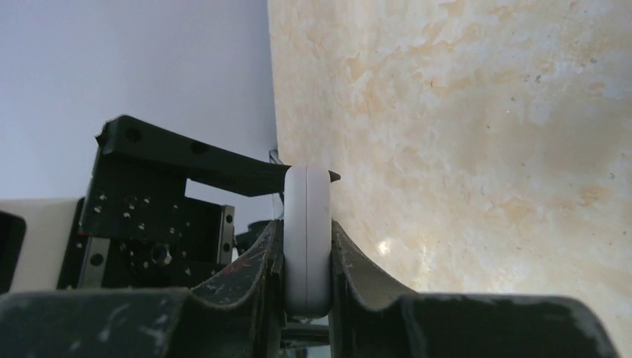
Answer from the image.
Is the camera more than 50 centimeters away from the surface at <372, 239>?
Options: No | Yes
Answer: No
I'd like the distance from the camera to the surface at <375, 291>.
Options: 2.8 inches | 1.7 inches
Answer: 2.8 inches
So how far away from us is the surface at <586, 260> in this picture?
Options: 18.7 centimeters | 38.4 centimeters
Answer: 18.7 centimeters
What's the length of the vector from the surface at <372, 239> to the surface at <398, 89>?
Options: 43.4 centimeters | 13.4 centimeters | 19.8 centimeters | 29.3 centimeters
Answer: 19.8 centimeters
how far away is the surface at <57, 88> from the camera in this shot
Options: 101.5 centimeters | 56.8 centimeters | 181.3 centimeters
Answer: 56.8 centimeters
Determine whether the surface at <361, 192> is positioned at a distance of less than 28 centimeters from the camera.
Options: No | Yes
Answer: No
